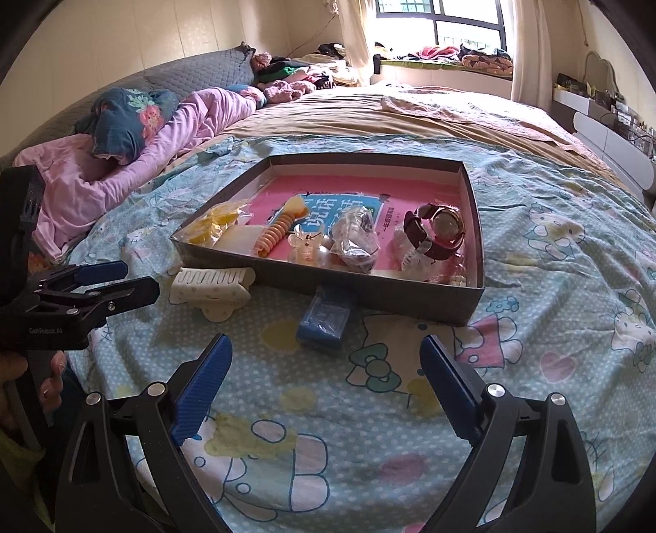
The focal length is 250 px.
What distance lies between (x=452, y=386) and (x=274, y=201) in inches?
12.22

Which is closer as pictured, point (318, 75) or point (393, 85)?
point (318, 75)

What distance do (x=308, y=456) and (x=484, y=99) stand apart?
1.549 m

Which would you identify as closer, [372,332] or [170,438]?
[170,438]

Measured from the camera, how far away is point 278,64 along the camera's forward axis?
155.6cm

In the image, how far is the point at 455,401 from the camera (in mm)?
72

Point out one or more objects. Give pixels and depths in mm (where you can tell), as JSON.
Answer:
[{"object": "orange spiral hair tie", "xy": [275, 236]}, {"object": "shallow dark box", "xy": [360, 289], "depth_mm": 173}, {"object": "light blue cartoon-print cover", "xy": [553, 287]}, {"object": "dark red watch", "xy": [436, 232]}, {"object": "tan blanket", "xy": [368, 115], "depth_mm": 676}, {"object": "small blue box", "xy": [324, 318], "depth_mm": 162}]

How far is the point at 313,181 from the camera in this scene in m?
0.359

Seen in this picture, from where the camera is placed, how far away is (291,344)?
0.576 feet

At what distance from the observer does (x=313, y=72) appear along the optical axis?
1.601 metres

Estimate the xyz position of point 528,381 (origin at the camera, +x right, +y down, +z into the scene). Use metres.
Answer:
(0.137, 0.075, 0.115)

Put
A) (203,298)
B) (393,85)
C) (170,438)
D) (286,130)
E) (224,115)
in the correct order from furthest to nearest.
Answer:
(393,85) → (224,115) → (286,130) → (203,298) → (170,438)

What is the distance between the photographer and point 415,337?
0.166 m

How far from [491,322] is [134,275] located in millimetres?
380

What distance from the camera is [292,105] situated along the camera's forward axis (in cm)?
112.4

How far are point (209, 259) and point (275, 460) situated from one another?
0.185m

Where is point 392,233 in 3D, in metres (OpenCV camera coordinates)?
(0.067, -0.037, 0.245)

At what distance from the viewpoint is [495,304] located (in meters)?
0.167
